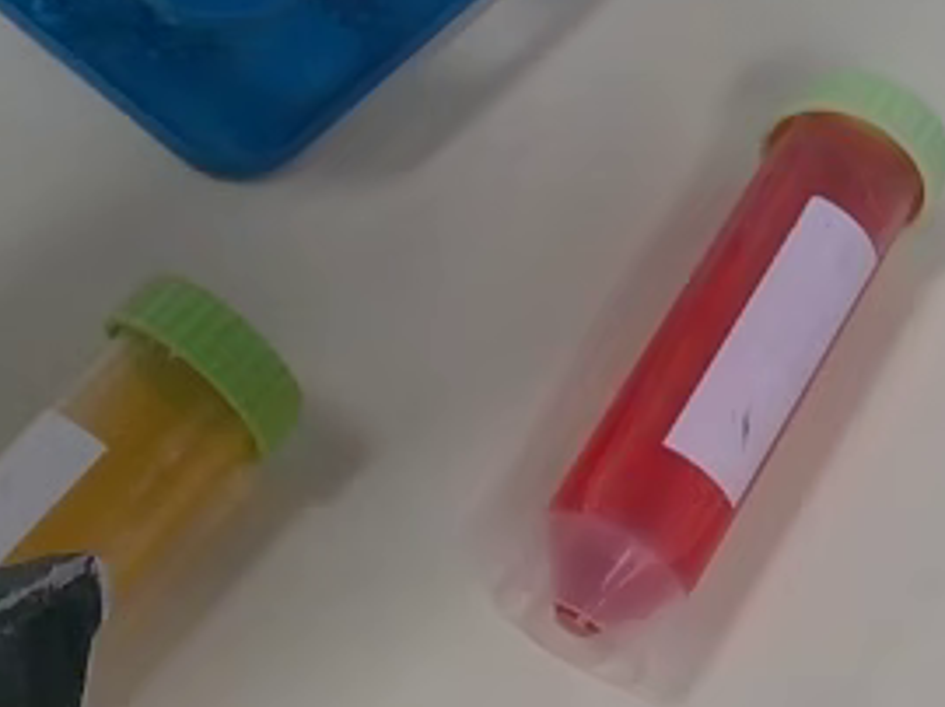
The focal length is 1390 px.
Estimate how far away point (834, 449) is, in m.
0.253
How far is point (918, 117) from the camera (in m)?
0.267
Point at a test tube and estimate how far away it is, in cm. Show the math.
Location: (852, 173)
Edge pixels: (665, 318), (799, 401)
Size in the image = sqrt((799 - 665)^2 + (401 - 318)^2) = 158 px
True size ≈ 2.8 cm
Depth = focal length * true size / size in the image = 1390 * 2.8 / 158 = 24.6 cm
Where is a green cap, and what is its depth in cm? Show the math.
Location: (173, 313)
Edge pixels: (139, 295), (296, 424)
Size in the image = sqrt((296 - 139)^2 + (424 - 295)^2) = 203 px
True size ≈ 3.3 cm
Depth = focal length * true size / size in the image = 1390 * 3.3 / 203 = 22.6 cm
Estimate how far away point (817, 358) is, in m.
0.249
